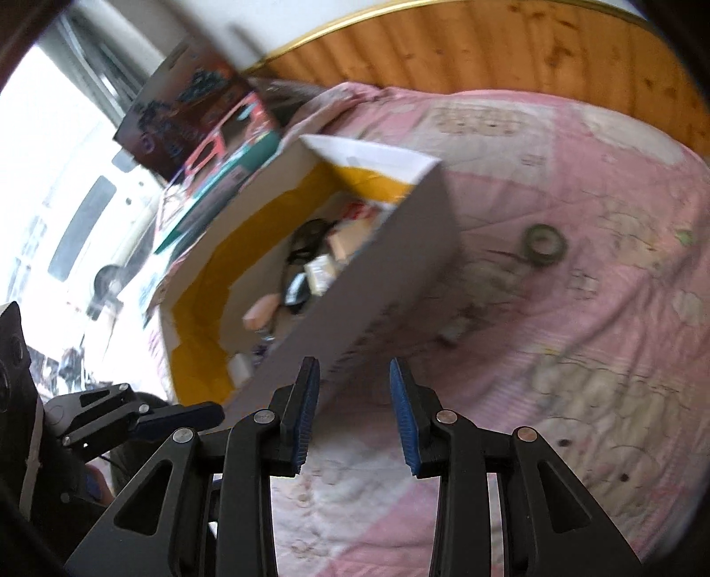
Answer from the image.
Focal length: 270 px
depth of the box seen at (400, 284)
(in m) 0.23 metres.
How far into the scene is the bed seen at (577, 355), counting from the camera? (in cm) 18 centimetres.
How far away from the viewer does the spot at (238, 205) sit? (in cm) 32 centimetres.
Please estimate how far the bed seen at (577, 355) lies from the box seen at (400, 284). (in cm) 18 centimetres.
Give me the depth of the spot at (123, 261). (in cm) 324 centimetres.
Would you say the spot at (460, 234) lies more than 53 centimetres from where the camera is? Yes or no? No.
